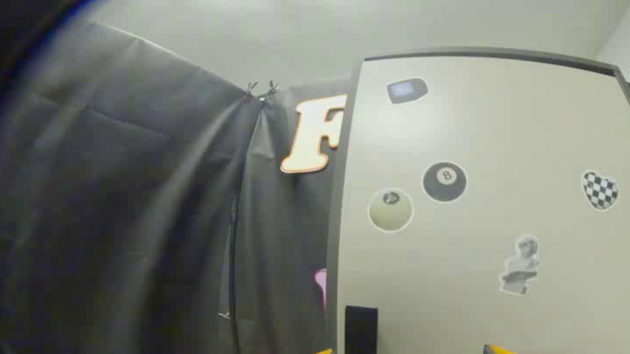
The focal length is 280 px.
what is distance between the point at column 280, row 230 and the cabinet at pixel column 499, row 281
Reply in plain English. Answer: I'd say 72.7 cm.
Would you say the cabinet at pixel column 499, row 281 sits under 37 cm away from the camera? Answer yes or no. Answer: yes
Is the camera closer to the point at column 289, row 326 than to the point at column 473, row 90? Answer yes or no. Answer: no
Please identify which of the point at column 511, row 98 and the point at column 280, row 230 is nearest the camera. Reply in plain English. Answer: The point at column 511, row 98 is the nearer one.
Estimate the distance between the camera and the point at column 384, row 172. Reply in plain English. Answer: About 27.4 cm.
i need the depth for the point at column 359, row 216
Reply in plain English. Answer: Maybe 26.7 cm.
what depth is the point at column 295, row 217 at
Reply in plain English. Answer: About 84.8 cm.
How long would a straight line from the point at column 289, row 326 to the point at column 384, row 172 be? Reply in plain English. Answer: Estimated: 69.9 cm.
